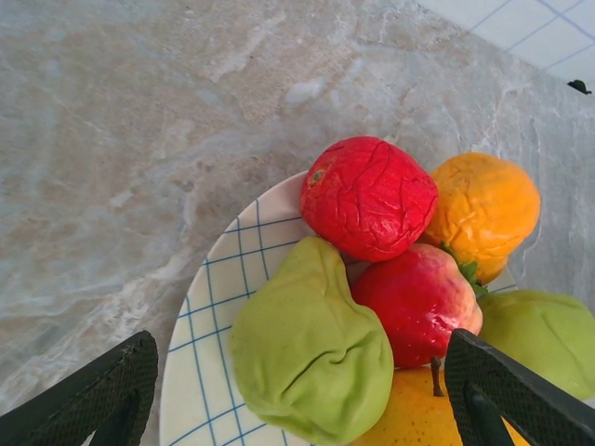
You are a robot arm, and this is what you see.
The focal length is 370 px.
how far is the plate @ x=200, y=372 off the gripper centerline, left or right? Reply in plain English.
Close to 1.7 in left.
Can you tell me how I should move the hand, sideways, vertically and forward or back, to get to the fruits? Reply in plain English.
Roughly 1.2 in right, 0.4 in up and 3.1 in forward.
What's the remaining forward stroke to the plate? Reply in plain English.
Roughly 1.6 in.
how far should the hand go to the side and up or down to be in front of the green pear
Reply in plain English.
Move 0.2 in right and 1.0 in down to align with the green pear.
How much further along its pointing direction must the tool tip go to reach the level of the green pear? Reply in plain English.
0.9 in from the fingertips.
Determine the vertical component, in the gripper camera image, of the plate's offset from the gripper's pointing line. Reply in plain English.
Should be 2.2 in down.
